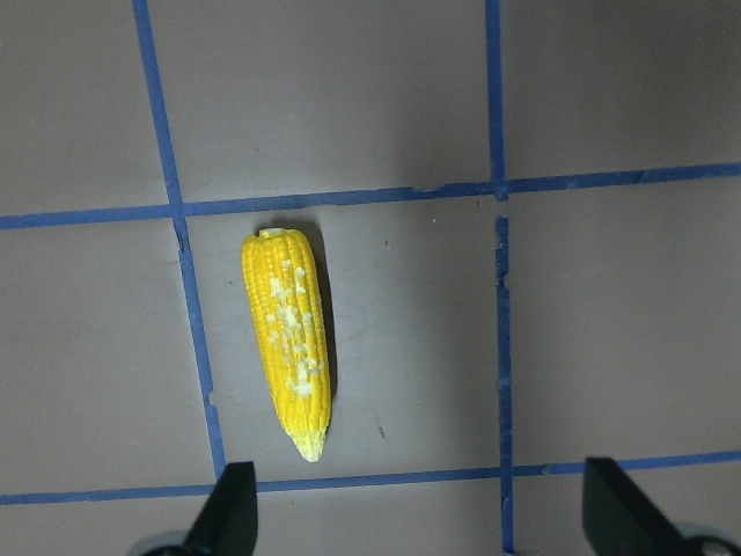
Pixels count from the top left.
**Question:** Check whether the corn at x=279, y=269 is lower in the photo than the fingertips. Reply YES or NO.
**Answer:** NO

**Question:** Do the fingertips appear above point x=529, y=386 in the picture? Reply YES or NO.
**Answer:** NO

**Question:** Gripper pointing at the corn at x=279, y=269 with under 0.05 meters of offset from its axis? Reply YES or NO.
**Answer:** NO

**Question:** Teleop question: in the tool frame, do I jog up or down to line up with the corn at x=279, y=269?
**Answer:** up

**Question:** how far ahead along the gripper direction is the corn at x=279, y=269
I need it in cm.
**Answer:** 20.3 centimeters

